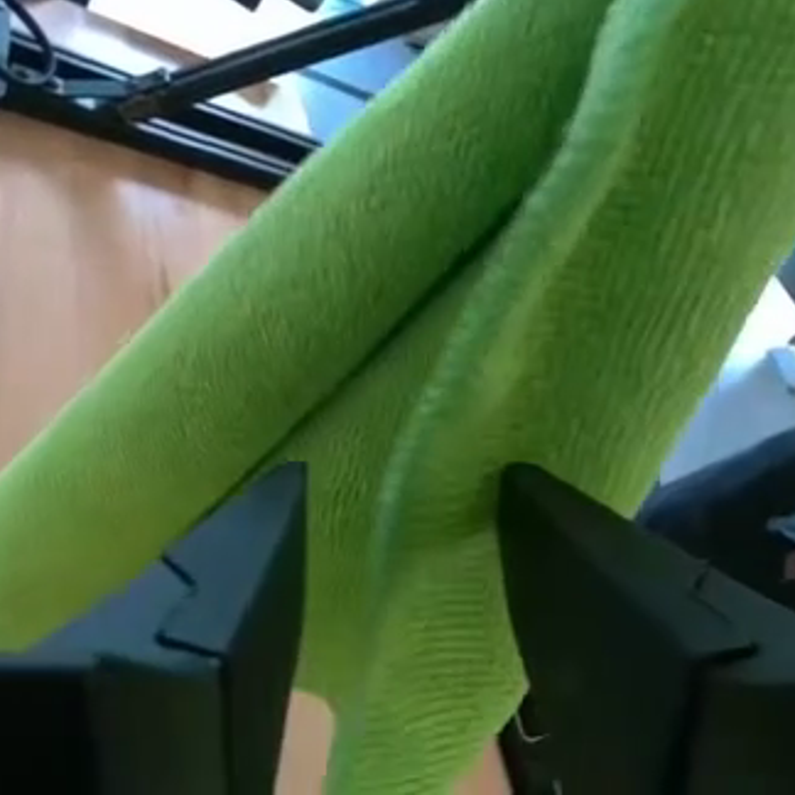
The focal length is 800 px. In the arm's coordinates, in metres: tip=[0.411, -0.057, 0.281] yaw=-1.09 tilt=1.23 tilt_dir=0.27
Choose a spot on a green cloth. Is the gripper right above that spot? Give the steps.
Green cloth: at (526, 303)
Spot straight below the gripper: (407, 498)
Gap right in the image: about -0.001 m
Gap up in the image: about 0.011 m
Image right, in the arm's axes = (cos(yaw), sin(yaw)) = (cos(-1.09), sin(-1.09)) = (0.462, -0.887)
Image up, in the arm's axes = (-sin(yaw), cos(yaw)) = (0.887, 0.462)
Move = gap right * image right + gap up * image up = -0.001 * (0.462, -0.887) + 0.011 * (0.887, 0.462) = (0.009, 0.006) m
Goal = tip + move = (0.411, -0.057) + (0.009, 0.006) = (0.420, -0.051) m
Length of the move = sqrt(0.009^2 + 0.006^2) = 0.011 m
Lined up (within 0.02 m)? 0.011 < 0.02, so yes
